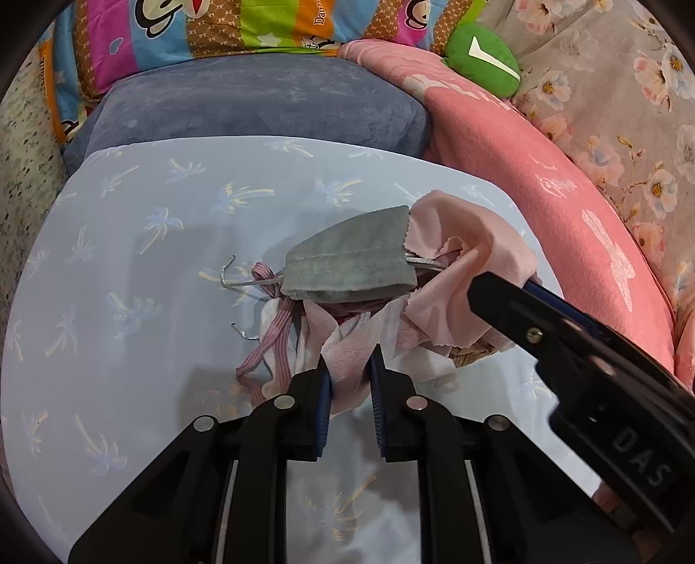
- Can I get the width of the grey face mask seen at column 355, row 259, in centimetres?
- Roughly 6.7 centimetres.
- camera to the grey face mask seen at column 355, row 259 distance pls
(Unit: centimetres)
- Roughly 14.0 centimetres.
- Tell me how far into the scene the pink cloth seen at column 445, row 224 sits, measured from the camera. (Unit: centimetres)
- Roughly 13.4 centimetres.
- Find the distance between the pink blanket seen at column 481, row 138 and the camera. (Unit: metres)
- Roughly 0.437 metres.
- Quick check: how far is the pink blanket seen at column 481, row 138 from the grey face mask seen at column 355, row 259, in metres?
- Roughly 0.483 metres.
